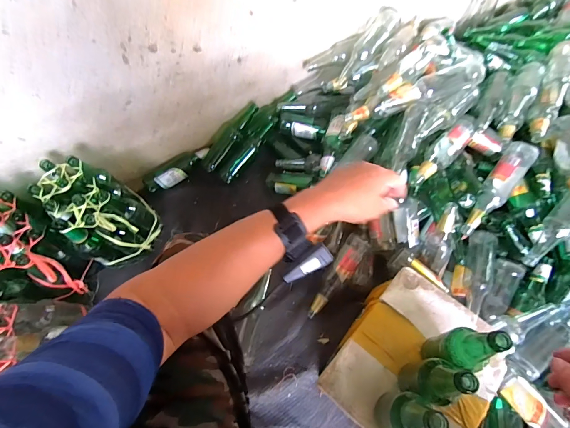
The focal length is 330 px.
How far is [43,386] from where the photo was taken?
0.22 metres

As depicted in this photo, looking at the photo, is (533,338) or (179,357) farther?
(533,338)

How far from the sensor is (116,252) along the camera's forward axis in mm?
921

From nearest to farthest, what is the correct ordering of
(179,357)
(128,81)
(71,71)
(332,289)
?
1. (179,357)
2. (71,71)
3. (128,81)
4. (332,289)

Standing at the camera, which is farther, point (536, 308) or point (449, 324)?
point (536, 308)

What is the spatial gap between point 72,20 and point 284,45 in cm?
51.0

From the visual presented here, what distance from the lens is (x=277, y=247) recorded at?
41.5 cm

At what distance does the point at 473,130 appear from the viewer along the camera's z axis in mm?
868

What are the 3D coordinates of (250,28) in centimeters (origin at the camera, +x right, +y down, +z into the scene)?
(-8.7, -46.9, 82.4)

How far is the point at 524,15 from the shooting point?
43.74 inches

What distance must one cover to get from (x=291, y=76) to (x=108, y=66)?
1.708 feet

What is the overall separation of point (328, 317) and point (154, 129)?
730 millimetres

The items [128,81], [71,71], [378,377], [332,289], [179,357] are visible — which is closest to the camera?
[179,357]

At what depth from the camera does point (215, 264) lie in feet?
1.24

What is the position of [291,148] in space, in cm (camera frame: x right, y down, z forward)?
(2.1, -21.7, 107.8)

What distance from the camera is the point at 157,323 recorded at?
0.34 meters

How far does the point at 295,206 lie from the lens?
1.346ft

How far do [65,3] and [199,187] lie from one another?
54.7cm

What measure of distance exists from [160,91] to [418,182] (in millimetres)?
697

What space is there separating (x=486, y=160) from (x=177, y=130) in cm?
92.1

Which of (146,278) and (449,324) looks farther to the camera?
(449,324)

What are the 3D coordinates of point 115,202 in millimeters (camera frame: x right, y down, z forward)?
(-446, -29, 854)

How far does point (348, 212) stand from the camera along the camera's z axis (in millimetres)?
428
